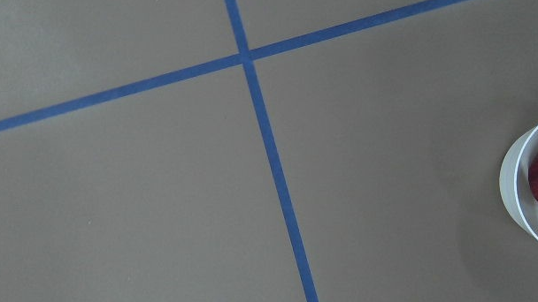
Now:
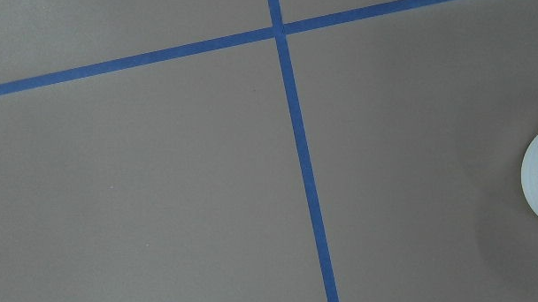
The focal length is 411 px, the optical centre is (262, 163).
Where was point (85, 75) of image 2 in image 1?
[56, 114]
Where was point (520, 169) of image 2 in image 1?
[498, 177]
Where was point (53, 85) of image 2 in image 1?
[26, 125]
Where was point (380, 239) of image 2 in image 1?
[362, 259]
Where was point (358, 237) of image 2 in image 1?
[340, 257]
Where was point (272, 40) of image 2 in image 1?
[240, 66]
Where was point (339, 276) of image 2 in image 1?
[323, 299]
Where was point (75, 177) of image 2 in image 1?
[53, 216]
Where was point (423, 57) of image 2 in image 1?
[391, 73]
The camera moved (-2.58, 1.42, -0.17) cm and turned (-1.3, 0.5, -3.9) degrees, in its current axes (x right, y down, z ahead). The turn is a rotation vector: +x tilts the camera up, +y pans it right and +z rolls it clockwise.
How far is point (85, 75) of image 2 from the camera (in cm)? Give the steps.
In image 1: (56, 114)
Lens distortion: small
With the camera's turn undone = (56, 114) rotated by (1.3, -0.5, 3.9) degrees = (55, 90)
Shift in x = 55 - 85 = -30 px
Pixels from centre = 55 - 262 = -207 px
Depth = (focal length * move right - pixels from centre * move ahead) / shift = (411 * (-2.58) - (-207) * (-0.17)) / (-30) = (-1060.38 - 35.19) / (-30) = -1095.57 / (-30) = 36.5 cm
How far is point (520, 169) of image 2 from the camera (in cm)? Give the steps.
In image 1: (498, 177)
Lens distortion: small
With the camera's turn undone = (498, 177) rotated by (1.3, -0.5, 3.9) degrees = (492, 183)
Shift in x = 492 - 520 = -28 px
Pixels from centre = 492 - 262 = 230 px
Depth = (focal length * move right - pixels from centre * move ahead) / shift = (411 * (-2.58) - 230 * (-0.17)) / (-28) = (-1060.38 - (-39.1)) / (-28) = -1021.28 / (-28) = 36.5 cm
